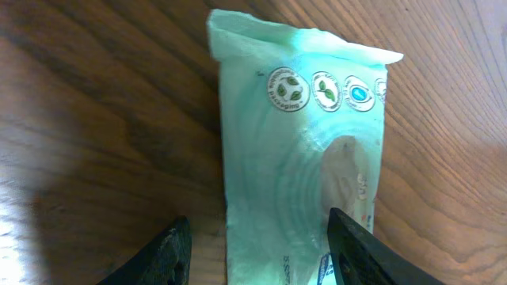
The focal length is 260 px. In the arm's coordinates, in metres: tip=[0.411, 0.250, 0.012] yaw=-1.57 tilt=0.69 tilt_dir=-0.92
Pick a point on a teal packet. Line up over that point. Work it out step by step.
Teal packet: at (303, 79)
Going straight down, the gripper lands at: (244, 232)
Error right in the picture ~ 0.016 m
Error up in the picture ~ 0.058 m
Picture right, in the arm's axes = (cos(yaw), sin(yaw)) = (cos(-1.57), sin(-1.57)) = (0.001, -1.000)
Picture up, in the arm's axes = (-sin(yaw), cos(yaw)) = (1.000, 0.001)
Move = error right * picture right + error up * picture up = 0.016 * (0.001, -1.000) + 0.058 * (1.000, 0.001) = (0.058, -0.016) m
New position = tip + move = (0.411, 0.250) + (0.058, -0.016) = (0.469, 0.234) m
Length of the move = sqrt(0.058**2 + (-0.016)**2) = 0.060 m
Lined up before the move (within 0.02 m)? 0.060 >= 0.02, so no
